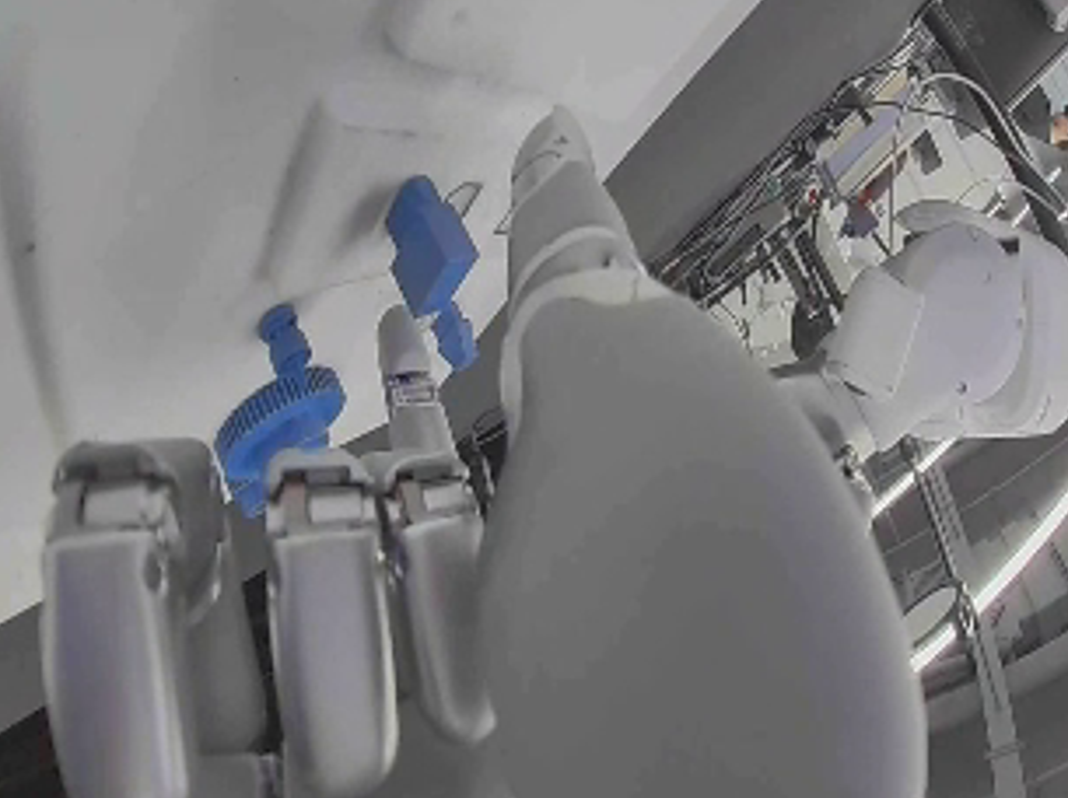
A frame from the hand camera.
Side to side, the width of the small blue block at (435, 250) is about 2.2 cm.
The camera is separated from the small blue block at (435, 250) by 11.7 cm.
